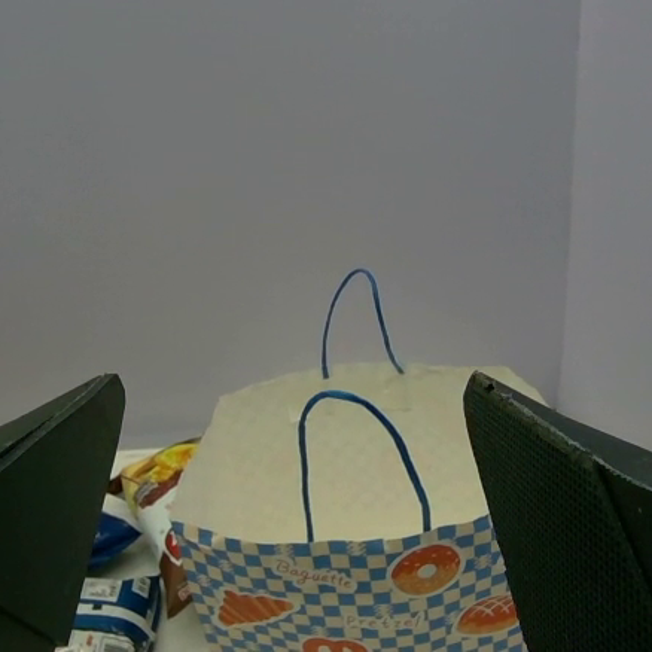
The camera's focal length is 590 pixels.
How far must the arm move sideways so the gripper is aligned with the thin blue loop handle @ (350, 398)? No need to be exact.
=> 0.05 metres right
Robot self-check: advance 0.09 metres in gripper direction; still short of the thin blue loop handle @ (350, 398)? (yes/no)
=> yes
